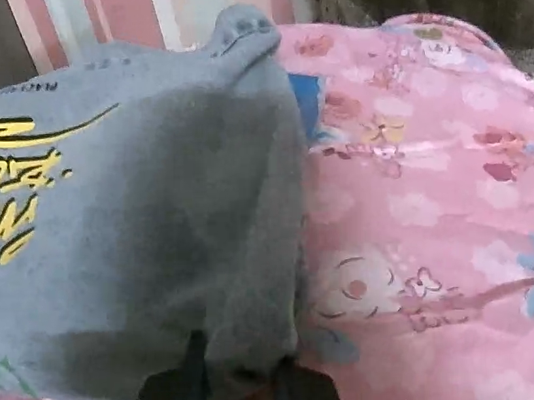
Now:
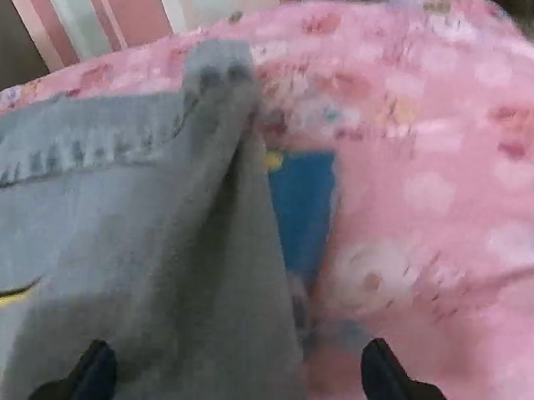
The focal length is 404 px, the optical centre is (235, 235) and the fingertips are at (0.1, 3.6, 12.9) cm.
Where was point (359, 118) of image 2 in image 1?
[347, 137]
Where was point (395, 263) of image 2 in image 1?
[379, 274]
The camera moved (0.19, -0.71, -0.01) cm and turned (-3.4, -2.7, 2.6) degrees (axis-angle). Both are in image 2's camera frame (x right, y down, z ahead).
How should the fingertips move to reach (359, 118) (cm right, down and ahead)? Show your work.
Match in image 1: (347, 137)
Lens distortion: too large to triangulate
Depth ≈ 21.7 cm
Right of the camera ≈ 7.1 cm
Down from the camera ≈ -6.7 cm
Offset = (right, down, depth) − fingertips = (7.1, -6.7, 21.7) − (0.1, 3.6, 12.9) = (7.0, -10.3, 8.8) cm
Is that point where the fingertips would close? no
